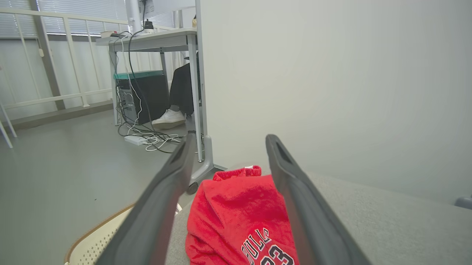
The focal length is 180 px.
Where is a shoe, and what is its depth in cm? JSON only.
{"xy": [171, 120], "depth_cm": 156.5}
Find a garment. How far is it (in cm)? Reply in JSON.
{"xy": [238, 225], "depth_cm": 25.2}
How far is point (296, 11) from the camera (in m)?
0.575
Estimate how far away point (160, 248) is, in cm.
6.1
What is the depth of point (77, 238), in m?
0.655
